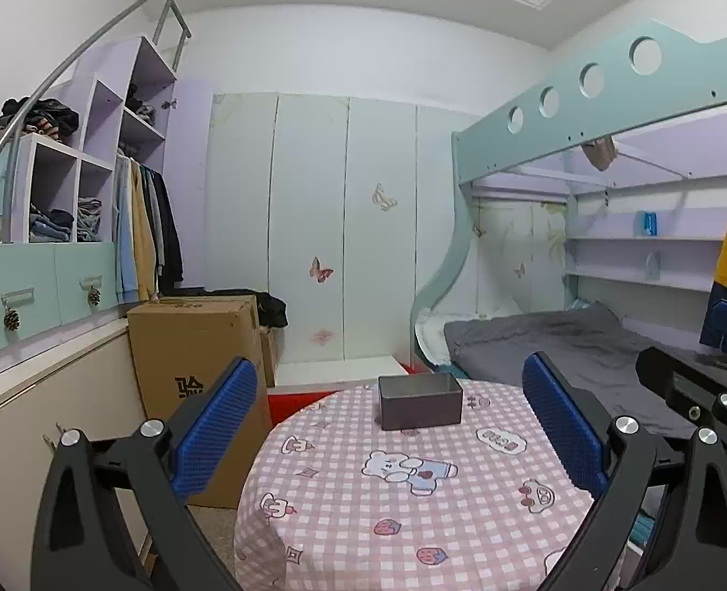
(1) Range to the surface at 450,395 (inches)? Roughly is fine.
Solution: 21 inches, roughly.
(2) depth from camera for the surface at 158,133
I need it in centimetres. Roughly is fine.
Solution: Estimated at 130 centimetres.
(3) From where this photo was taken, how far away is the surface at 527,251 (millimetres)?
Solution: The surface at 527,251 sits about 1916 millimetres away.
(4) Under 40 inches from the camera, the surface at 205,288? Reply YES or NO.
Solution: NO
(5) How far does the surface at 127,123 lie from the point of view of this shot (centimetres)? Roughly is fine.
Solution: Around 105 centimetres.
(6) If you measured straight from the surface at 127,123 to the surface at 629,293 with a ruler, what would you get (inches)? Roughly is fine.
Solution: approx 108 inches
